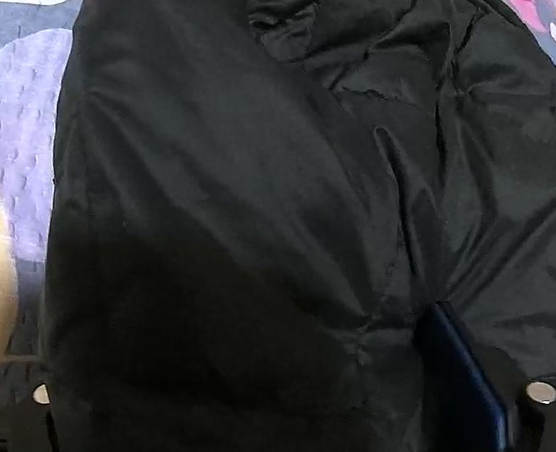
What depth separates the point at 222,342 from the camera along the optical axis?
7.3 cm

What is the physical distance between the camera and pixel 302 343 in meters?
0.08

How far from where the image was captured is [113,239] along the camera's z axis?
0.08 m

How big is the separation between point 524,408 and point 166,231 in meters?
0.08

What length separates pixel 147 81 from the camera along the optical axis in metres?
0.09

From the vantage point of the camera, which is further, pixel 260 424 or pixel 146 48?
pixel 146 48

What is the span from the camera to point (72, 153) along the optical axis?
8.2 centimetres

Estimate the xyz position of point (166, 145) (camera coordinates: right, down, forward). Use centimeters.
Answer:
(-2.3, -1.6, 8.3)

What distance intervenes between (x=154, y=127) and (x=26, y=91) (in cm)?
5.7

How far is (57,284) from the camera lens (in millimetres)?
74

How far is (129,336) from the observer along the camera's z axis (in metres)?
0.07

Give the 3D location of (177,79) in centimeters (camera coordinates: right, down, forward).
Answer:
(-2.3, -3.3, 8.9)

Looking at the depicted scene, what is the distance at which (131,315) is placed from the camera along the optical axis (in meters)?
0.07

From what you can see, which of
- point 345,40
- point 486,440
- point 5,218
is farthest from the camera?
point 345,40

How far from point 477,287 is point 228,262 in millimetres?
71

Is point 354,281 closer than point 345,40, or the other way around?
point 354,281

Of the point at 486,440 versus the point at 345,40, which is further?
the point at 345,40

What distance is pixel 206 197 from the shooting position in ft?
0.27

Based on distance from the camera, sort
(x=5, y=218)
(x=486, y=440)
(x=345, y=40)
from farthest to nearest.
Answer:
(x=345, y=40) → (x=5, y=218) → (x=486, y=440)

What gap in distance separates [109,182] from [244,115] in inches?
1.31

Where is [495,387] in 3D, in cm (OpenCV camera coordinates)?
(4.2, 3.2, 6.9)

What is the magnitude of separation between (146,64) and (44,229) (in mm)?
48

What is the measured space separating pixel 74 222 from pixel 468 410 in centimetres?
8.9
